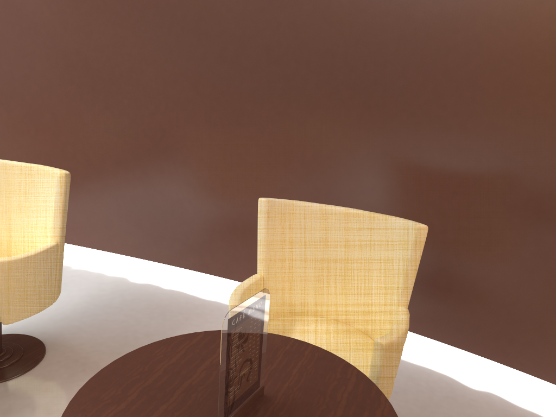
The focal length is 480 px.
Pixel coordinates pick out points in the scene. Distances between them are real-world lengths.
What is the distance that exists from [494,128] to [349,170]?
32.8 inches

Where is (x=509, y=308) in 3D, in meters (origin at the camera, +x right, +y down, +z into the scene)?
(1.23, 0.53, 2.57)

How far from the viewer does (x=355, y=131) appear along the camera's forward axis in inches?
112

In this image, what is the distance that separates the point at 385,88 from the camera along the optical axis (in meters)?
2.70

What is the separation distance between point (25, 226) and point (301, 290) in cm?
159

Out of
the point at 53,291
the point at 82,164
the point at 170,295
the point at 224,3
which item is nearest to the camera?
the point at 53,291

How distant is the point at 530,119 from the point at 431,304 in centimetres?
115

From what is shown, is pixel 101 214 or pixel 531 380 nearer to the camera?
pixel 531 380

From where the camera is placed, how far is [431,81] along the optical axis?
2574 millimetres

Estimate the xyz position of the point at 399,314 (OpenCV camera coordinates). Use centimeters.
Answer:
(48, 41, 189)

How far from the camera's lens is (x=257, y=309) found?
48.0 inches

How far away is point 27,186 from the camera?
8.63 feet

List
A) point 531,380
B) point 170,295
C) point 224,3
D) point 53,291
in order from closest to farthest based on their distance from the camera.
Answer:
point 53,291, point 531,380, point 224,3, point 170,295

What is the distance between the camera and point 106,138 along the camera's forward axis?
3.58 metres

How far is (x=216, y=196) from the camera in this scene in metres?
3.36

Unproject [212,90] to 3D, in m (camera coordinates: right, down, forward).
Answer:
(-0.43, -0.78, 3.19)

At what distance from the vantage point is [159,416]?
48.7 inches

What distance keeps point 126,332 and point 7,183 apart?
1.08m

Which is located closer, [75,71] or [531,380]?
[531,380]

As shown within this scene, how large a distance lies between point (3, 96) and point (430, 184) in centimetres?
328

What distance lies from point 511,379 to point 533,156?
1.25 metres

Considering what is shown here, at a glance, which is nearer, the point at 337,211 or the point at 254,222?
the point at 337,211

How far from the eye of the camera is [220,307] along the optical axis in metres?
3.27
